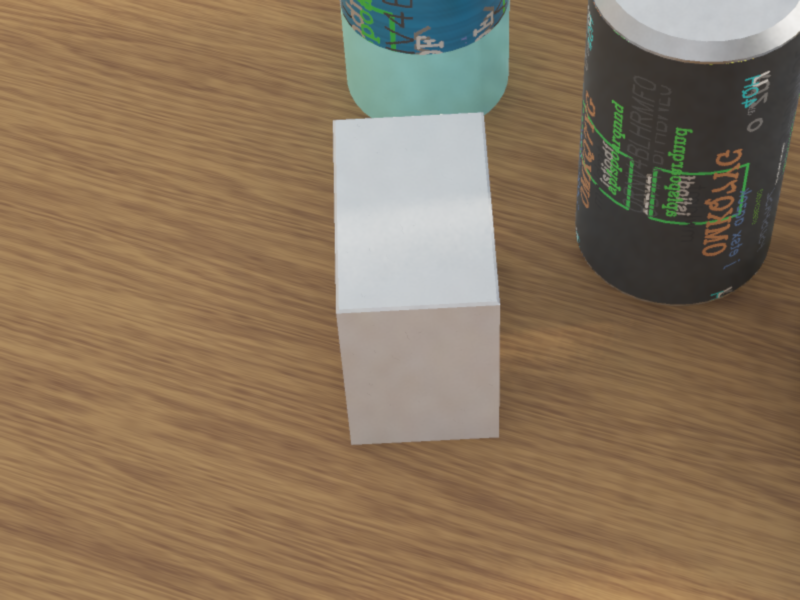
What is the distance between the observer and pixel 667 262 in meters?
0.577

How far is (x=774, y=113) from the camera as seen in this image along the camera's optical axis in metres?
0.531

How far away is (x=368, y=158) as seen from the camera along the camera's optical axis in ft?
1.802

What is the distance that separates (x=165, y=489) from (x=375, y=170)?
4.73 inches

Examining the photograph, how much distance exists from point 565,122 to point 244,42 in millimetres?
127

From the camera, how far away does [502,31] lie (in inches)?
24.97

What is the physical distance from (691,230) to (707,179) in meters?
0.024

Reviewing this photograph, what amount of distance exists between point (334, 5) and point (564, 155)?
116mm

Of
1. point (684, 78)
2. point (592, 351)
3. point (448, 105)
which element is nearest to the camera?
point (684, 78)

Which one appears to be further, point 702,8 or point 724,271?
point 724,271

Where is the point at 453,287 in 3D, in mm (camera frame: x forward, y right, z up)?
(518, 15, 4)

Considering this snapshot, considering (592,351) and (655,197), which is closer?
(655,197)

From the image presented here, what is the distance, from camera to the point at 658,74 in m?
0.513

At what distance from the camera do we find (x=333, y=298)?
607 mm

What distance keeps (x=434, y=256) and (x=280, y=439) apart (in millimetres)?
89

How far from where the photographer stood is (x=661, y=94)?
518 mm

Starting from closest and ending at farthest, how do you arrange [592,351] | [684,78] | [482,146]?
1. [684,78]
2. [482,146]
3. [592,351]

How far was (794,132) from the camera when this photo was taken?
0.644m

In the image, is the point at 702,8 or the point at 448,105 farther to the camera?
the point at 448,105

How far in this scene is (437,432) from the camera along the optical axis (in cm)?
56.7

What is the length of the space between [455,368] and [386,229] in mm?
47

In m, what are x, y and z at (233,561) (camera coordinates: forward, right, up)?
(0.548, -0.051, -0.080)

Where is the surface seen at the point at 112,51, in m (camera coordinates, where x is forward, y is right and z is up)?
(0.682, -0.109, 0.094)
